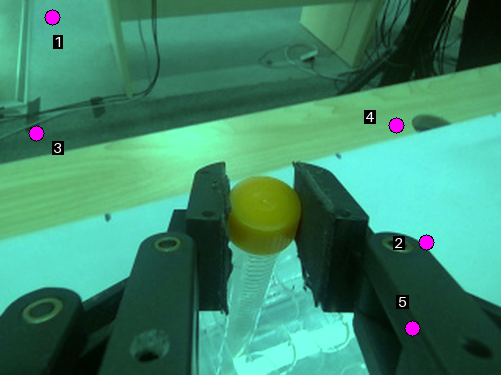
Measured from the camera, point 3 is 126.8 cm away.
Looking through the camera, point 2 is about 25.5 cm away.
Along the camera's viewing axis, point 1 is 196.8 cm out.
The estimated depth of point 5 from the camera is 5.3 cm.
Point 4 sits 38.4 cm from the camera.
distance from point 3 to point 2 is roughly 142.4 cm
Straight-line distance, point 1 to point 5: 251.5 cm.
